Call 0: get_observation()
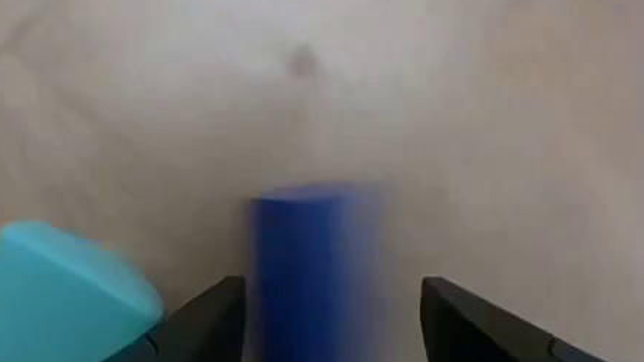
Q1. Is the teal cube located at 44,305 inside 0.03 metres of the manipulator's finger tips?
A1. No

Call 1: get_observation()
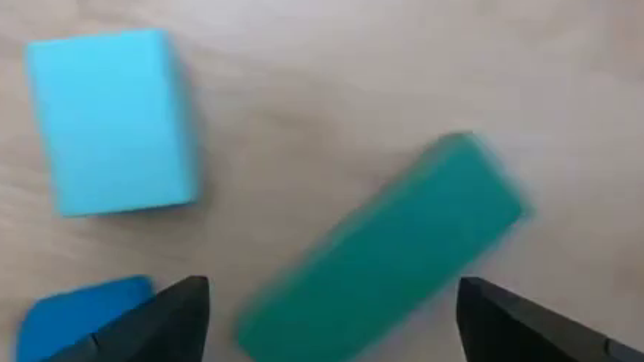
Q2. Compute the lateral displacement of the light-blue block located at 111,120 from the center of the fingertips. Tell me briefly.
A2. From here, 0.049 metres left.

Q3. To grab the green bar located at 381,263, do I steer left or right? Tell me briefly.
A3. Right, no doubt.

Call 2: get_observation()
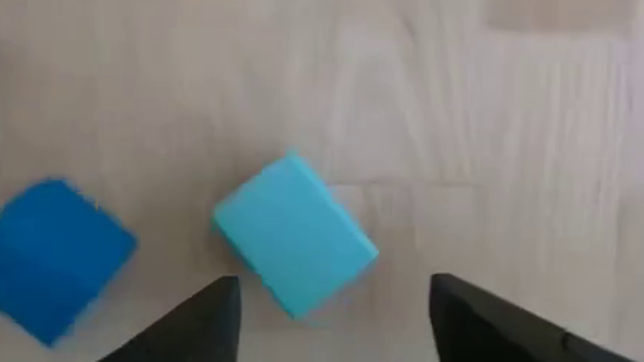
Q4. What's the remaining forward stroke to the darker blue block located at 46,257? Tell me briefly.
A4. 0.011 metres forward.

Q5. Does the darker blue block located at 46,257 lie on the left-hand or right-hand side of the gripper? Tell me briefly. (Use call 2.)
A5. left

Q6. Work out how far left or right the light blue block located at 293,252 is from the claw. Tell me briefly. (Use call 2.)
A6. Best guess: 0.010 metres left.

